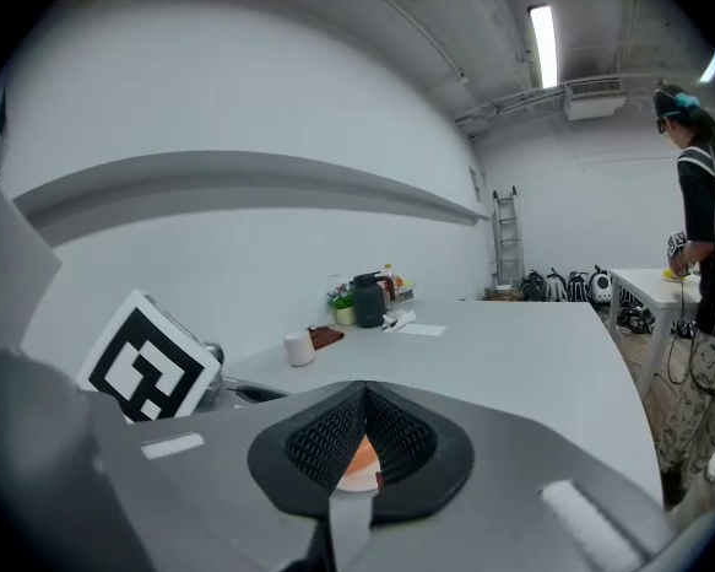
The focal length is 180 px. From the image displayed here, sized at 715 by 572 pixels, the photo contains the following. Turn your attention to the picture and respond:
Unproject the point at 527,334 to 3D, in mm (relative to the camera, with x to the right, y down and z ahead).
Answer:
(466, 135, 387)

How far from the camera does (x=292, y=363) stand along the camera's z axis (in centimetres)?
52.8

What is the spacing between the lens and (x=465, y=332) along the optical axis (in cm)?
51.8

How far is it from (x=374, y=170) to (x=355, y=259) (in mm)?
498

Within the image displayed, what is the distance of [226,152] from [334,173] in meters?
0.478

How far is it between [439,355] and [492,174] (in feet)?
11.592

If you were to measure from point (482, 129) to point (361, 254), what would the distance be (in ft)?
11.196

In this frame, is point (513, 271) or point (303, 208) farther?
point (513, 271)

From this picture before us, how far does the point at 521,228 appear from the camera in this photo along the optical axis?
7.356 ft

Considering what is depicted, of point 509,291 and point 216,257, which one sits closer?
point 216,257

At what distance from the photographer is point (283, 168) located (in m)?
0.676

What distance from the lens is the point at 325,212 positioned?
34.45 inches

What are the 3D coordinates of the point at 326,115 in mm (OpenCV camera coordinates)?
(-160, -831, 717)

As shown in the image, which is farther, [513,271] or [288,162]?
[513,271]

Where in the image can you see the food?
(358, 457)

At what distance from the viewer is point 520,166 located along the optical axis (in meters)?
2.029

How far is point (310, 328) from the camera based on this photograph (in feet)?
2.584

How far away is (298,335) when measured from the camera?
21.21 inches
